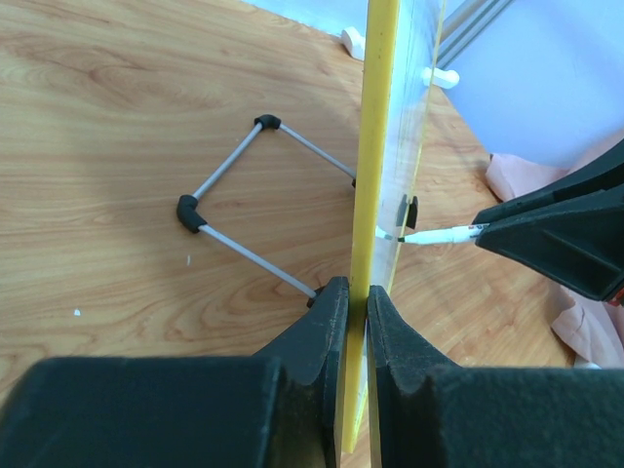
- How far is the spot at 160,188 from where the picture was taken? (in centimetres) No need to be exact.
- Maybe 27 centimetres.
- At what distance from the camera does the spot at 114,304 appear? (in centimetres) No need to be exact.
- Roughly 21 centimetres from the viewpoint.
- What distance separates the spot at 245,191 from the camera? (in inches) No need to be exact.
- Roughly 12 inches.
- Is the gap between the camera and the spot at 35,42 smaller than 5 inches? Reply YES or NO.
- NO
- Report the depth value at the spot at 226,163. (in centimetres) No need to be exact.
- Approximately 31 centimetres.
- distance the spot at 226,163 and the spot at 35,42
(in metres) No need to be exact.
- Just about 0.13 metres.
